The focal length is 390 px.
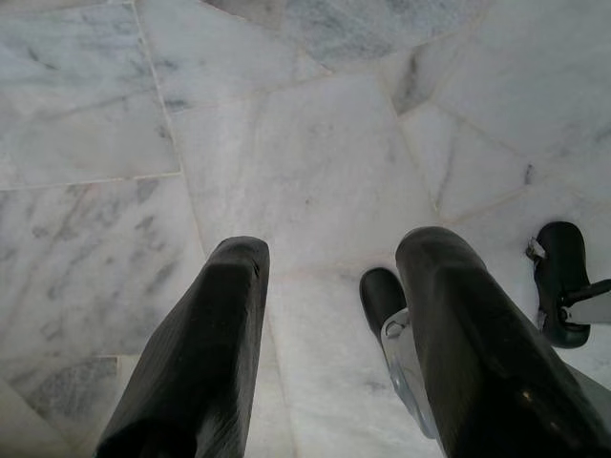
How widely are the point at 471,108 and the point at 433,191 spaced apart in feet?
0.483

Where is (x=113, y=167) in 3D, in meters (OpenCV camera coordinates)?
(-0.347, -0.107, 0.692)

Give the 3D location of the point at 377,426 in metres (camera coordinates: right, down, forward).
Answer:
(0.117, 0.330, 0.636)

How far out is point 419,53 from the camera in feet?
2.081

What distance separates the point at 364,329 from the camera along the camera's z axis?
64.0 cm

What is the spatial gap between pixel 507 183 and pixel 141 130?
62.7cm

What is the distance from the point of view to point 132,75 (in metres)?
0.688

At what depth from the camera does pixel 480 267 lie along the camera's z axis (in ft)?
0.263

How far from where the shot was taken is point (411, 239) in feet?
0.328

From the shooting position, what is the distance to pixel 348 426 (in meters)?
0.641

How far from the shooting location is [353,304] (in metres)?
0.643

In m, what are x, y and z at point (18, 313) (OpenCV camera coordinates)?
(-0.534, 0.160, 0.715)

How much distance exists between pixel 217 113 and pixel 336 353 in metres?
0.457

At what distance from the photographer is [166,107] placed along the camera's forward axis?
0.680 metres

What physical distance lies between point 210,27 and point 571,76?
0.601m

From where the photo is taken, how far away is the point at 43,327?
0.709 metres

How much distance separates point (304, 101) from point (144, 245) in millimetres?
374

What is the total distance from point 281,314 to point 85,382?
38.4 cm
